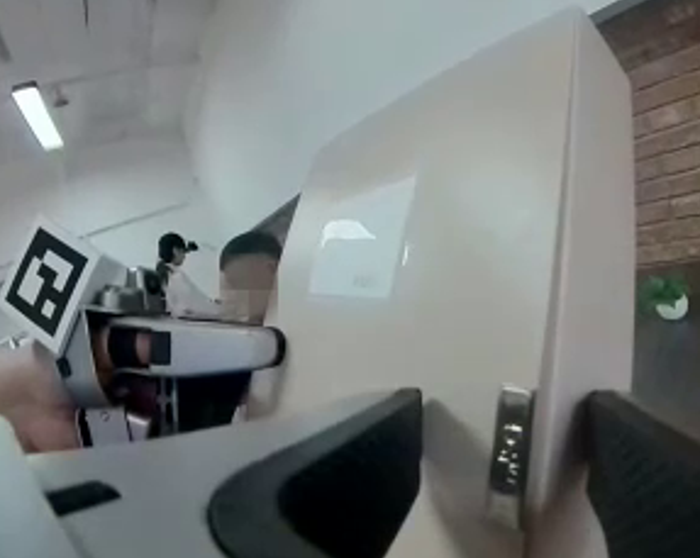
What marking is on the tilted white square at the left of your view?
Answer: A black-and-white square fiducial marker
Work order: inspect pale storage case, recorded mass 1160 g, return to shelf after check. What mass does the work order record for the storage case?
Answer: The work order records a mass of 1160 g.
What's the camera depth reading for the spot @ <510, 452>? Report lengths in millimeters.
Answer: 90 mm
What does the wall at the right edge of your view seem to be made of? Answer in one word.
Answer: Brick
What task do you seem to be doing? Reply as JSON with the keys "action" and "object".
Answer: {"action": "gripping or handling", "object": "large pale box-like case"}
